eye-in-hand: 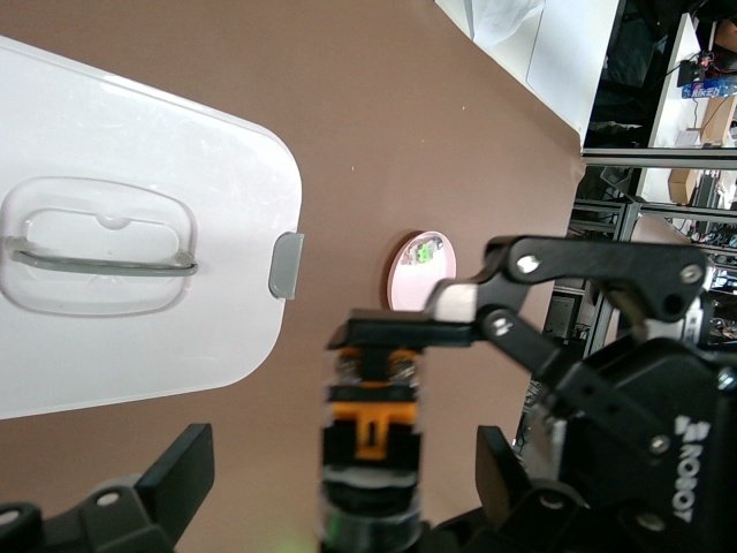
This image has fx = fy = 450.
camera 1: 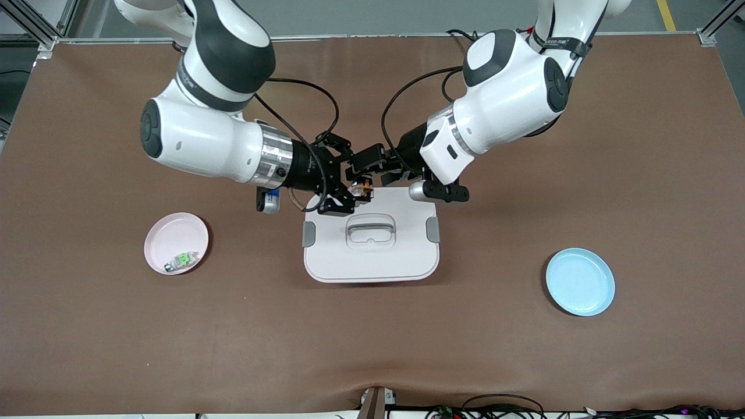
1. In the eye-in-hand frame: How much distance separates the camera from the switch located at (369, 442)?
~6.4 inches
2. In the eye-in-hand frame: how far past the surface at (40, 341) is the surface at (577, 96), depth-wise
~32.9 inches
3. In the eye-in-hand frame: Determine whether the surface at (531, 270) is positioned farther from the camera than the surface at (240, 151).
no
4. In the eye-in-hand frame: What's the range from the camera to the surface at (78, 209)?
~11.7 inches
